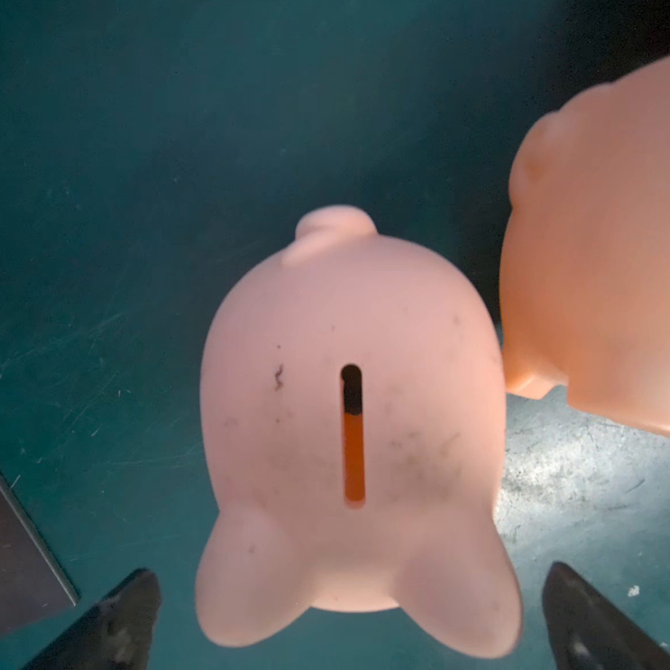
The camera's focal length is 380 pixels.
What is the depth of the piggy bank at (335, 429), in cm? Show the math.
Physical span ≈ 8.2 cm
Opposite edges: (203, 426), (504, 433)
Span in pixels = √((504 - 203)² + (433 - 426)²) = 301 px
Depth = focal length × physical span / span in pixels = 380 × 8.2 / 301 = 10.4 cm
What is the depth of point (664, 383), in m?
0.092
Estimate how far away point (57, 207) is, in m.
0.177
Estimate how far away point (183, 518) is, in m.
0.210
